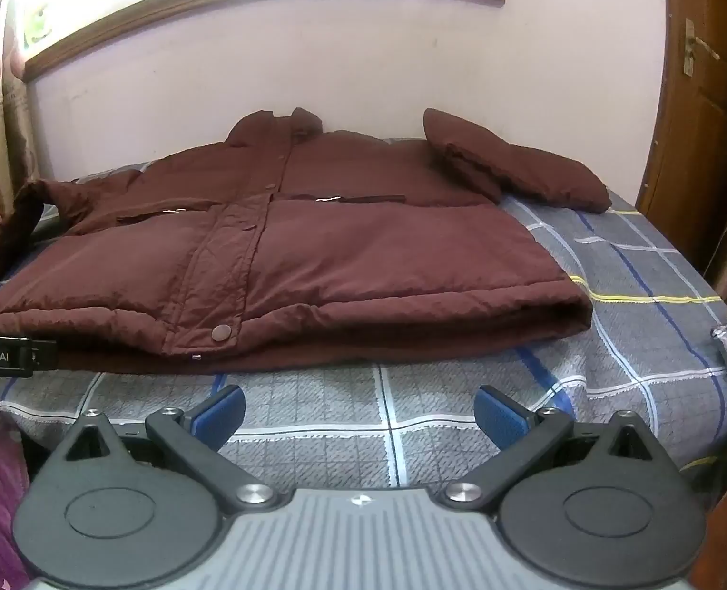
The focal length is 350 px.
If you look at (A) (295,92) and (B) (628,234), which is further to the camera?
(A) (295,92)

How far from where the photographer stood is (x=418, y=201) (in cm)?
36.9

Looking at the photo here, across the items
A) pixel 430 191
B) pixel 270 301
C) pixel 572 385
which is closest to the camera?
pixel 572 385

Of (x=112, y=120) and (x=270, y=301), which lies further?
(x=112, y=120)

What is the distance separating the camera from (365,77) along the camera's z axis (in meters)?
0.614

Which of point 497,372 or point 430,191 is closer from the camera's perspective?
point 497,372

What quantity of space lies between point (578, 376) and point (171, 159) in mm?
637

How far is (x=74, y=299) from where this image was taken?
21.2 centimetres

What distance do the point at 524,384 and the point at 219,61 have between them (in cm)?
76.3

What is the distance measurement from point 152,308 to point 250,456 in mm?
128

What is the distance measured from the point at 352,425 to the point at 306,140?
20.39 inches

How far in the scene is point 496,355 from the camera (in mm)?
227

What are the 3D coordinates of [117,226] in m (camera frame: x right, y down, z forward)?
(-0.282, -0.083, 0.336)

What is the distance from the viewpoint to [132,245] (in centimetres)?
27.0

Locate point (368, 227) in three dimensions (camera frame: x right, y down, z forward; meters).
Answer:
(0.004, -0.059, 0.308)

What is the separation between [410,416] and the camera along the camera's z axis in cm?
19.3

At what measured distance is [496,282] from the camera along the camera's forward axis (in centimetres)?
23.6

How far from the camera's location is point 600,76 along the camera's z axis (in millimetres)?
563

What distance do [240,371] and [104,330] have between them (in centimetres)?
10.5

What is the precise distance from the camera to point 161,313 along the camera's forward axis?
22.6 centimetres

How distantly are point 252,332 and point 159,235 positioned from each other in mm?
151

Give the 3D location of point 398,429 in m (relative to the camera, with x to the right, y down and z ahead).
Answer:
(0.019, 0.074, 0.186)

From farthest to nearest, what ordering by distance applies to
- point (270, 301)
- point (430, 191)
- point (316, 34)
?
point (316, 34)
point (430, 191)
point (270, 301)
